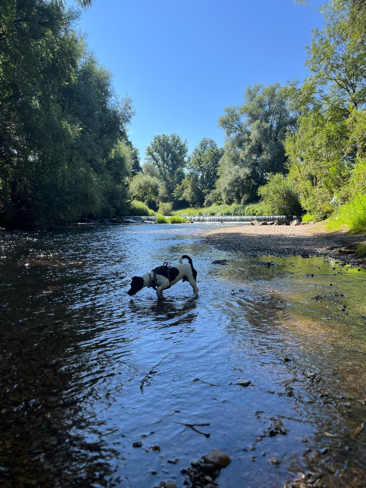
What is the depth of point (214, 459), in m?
2.455
